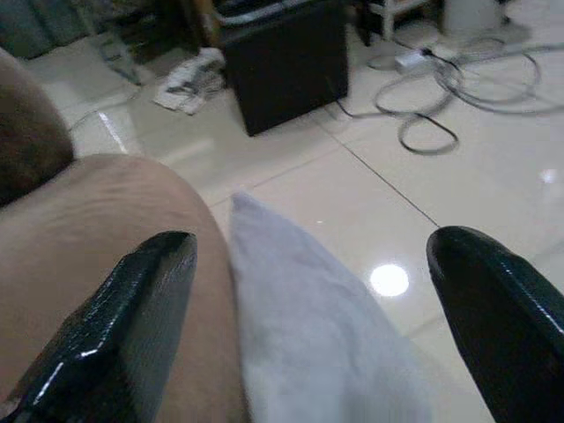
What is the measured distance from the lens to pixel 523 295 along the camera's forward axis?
6.7cm

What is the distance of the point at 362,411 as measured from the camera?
0.318 metres

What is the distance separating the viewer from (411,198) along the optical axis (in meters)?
0.850

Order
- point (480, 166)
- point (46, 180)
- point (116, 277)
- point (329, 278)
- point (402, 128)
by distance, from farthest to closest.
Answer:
point (402, 128) > point (480, 166) > point (46, 180) > point (329, 278) > point (116, 277)

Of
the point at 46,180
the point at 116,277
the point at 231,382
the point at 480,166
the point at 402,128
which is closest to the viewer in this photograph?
the point at 116,277

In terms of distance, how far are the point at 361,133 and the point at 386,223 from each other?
0.335m

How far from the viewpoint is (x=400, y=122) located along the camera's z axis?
1.039m

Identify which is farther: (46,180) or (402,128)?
(402,128)

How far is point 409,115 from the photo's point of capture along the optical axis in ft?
3.467

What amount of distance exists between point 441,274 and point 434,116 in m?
1.046

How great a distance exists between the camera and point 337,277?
0.359 metres

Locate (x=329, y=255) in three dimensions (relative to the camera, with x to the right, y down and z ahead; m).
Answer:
(0.046, 0.046, 0.382)

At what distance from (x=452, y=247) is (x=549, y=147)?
1002mm

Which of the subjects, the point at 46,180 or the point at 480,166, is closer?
the point at 46,180

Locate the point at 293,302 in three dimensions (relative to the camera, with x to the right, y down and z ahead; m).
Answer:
(0.006, 0.077, 0.305)

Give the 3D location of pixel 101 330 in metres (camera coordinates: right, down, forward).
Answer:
(-0.031, 0.020, 0.060)

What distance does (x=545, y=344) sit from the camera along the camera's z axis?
2.38 inches

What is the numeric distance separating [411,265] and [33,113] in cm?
69.9

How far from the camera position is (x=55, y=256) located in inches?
14.67

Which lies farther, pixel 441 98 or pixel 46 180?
pixel 441 98

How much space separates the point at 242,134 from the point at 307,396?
38.28 inches

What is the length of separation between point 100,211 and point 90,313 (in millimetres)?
399

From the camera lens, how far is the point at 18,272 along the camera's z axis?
365 millimetres
